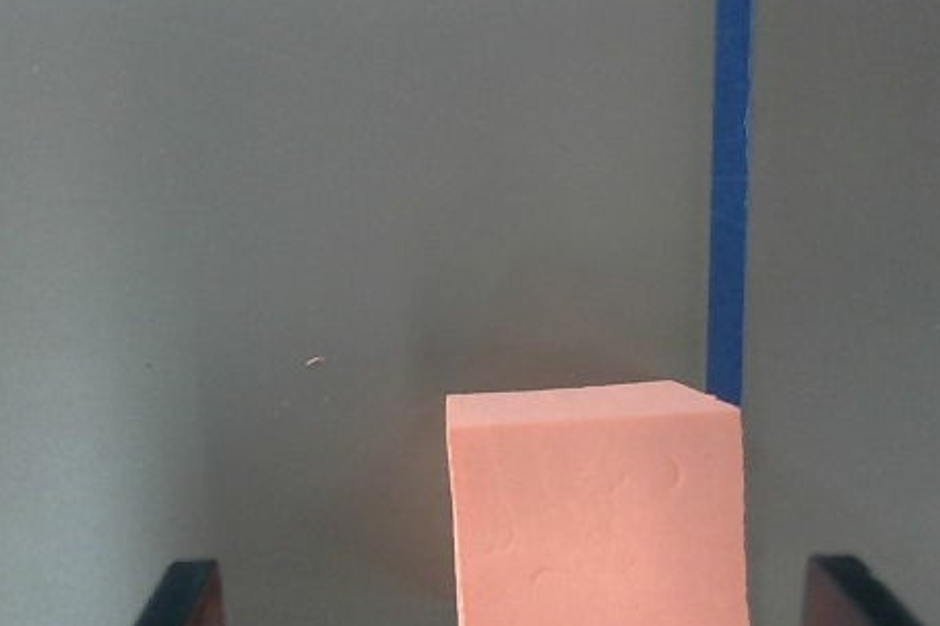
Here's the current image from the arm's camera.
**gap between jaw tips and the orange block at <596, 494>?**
5.0 centimetres

